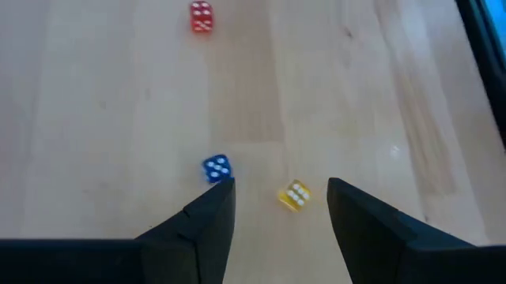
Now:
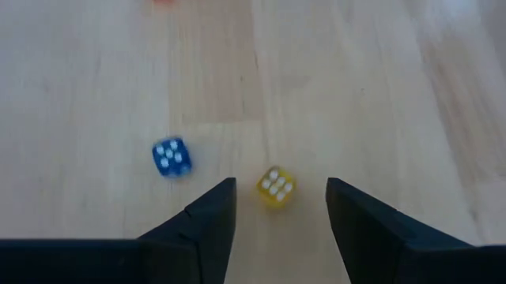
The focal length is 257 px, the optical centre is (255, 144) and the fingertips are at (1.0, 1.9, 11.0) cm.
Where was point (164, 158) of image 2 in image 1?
[213, 170]
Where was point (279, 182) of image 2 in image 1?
[300, 192]
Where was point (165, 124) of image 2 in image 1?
[206, 142]
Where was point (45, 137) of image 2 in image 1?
[107, 148]
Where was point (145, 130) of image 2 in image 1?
[191, 146]
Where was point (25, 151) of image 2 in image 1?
[91, 159]
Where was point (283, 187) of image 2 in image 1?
[302, 196]
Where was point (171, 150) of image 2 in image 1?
[219, 164]
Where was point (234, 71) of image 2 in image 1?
[260, 101]
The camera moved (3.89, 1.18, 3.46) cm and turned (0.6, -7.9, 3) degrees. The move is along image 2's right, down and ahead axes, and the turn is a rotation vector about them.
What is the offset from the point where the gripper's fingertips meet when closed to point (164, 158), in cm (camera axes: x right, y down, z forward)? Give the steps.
Same point in image 1: (213, 170)
Lens distortion: small
Without the rotation = (213, 170) rotated by (-0.6, 7.9, -3) degrees = (250, 174)
Parallax in x = 250 − 164 = 86 px
Pixels from centre = 250 − 255 = -5 px
Depth = (focal length × move right − pixels from centre × move ahead) ÷ parallax = (257 × 3.89 − (-5) × 3.46) ÷ 86 = (999.73 − (-17.3)) ÷ 86 = 1017.03 ÷ 86 = 11.8 cm
Right of the camera = (x − centre x) × depth ÷ focal length = (164 − 255) × 11.8 ÷ 257 = -4.2 cm
Down from the camera = (y − centre y) × depth ÷ focal length = (158 − 144) × 11.8 ÷ 257 = 0.6 cm
From the fingertips = (right, down, depth) − fingertips = (-4.2, 0.6, 11.8) − (1.0, 1.9, 11.0) = (-5.2, -1.3, 0.8) cm
Would closing now pinch that exact spot? no
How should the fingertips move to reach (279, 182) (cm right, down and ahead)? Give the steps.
Same point in image 1: (300, 192)
Lens distortion: small
Without the rotation = (300, 192) rotated by (-0.6, 7.9, -3) degrees = (340, 193)
Parallax in x = 340 − 279 = 61 px
Pixels from centre = 340 − 255 = 85 px
Depth = (focal length × move right − pixels from centre × move ahead) ÷ parallax = (257 × 3.89 − 85 × 3.46) ÷ 61 = (999.73 − 294.1) ÷ 61 = 705.63 ÷ 61 = 11.6 cm
Right of the camera = (x − centre x) × depth ÷ focal length = (279 − 255) × 11.6 ÷ 257 = 1.1 cm
Down from the camera = (y − centre y) × depth ÷ focal length = (182 − 144) × 11.6 ÷ 257 = 1.7 cm
From the fingertips = (right, down, depth) − fingertips = (1.1, 1.7, 11.6) − (1.0, 1.9, 11.0) = (0.1, -0.2, 0.6) cm
Would closing now pinch that exact spot? maybe
